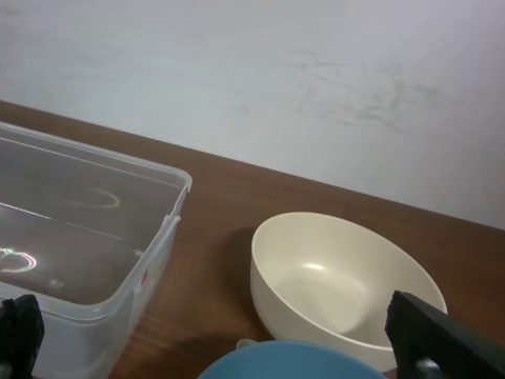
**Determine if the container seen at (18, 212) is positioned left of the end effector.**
Yes

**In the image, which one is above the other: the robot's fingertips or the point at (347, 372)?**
In the image, the robot's fingertips are above the point at (347, 372).

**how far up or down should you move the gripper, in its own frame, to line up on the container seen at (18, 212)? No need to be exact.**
The gripper should go 12 cm down.

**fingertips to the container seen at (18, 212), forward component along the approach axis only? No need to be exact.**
About 27 cm along the axis.

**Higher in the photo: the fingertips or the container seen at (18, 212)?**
In the photo, the container seen at (18, 212) appears higher than the fingertips.

